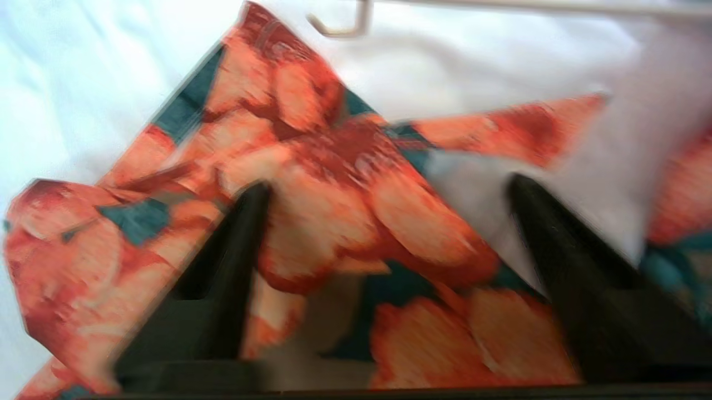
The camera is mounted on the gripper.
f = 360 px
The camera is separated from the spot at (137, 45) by 181 mm.
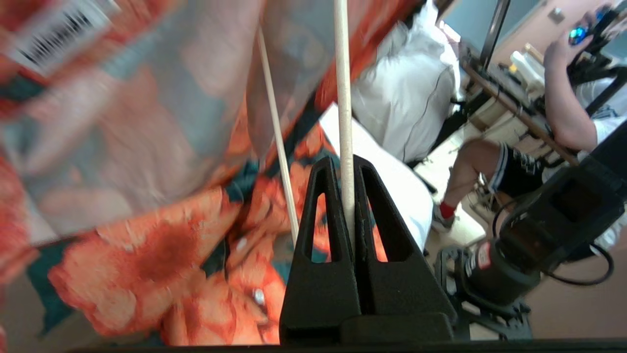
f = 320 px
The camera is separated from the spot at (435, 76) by 1237 mm.
